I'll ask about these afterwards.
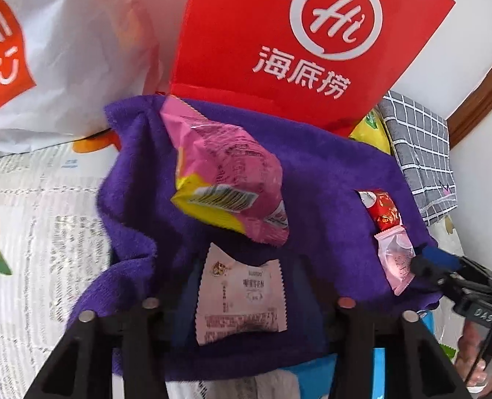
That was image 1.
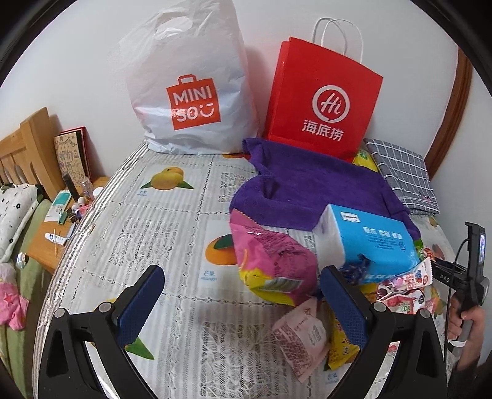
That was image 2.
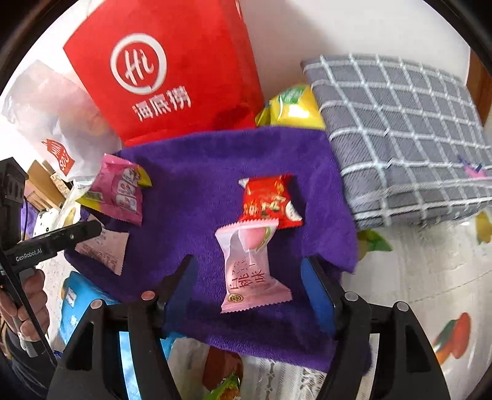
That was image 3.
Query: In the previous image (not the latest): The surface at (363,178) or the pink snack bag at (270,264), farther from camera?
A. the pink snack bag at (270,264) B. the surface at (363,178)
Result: B.
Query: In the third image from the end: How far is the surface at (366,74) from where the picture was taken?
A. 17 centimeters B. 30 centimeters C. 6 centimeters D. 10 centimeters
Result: A.
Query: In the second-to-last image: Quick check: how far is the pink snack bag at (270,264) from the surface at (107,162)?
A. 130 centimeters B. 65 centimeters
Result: B.
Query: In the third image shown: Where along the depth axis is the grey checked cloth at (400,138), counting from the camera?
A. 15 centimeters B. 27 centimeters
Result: A.
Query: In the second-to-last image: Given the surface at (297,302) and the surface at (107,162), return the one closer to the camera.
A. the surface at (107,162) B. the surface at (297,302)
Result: B.
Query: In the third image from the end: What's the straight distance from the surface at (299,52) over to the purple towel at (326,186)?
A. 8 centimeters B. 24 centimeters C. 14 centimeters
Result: C.
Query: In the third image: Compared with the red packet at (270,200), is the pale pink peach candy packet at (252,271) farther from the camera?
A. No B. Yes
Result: A.
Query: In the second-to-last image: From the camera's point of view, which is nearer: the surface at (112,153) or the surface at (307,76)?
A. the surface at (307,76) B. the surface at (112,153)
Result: A.
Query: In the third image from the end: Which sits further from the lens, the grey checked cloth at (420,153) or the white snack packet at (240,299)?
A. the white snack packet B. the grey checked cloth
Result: B.
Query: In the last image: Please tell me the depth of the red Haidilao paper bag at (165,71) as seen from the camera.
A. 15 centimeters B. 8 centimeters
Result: A.
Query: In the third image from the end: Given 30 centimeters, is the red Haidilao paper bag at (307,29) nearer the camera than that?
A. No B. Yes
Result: B.
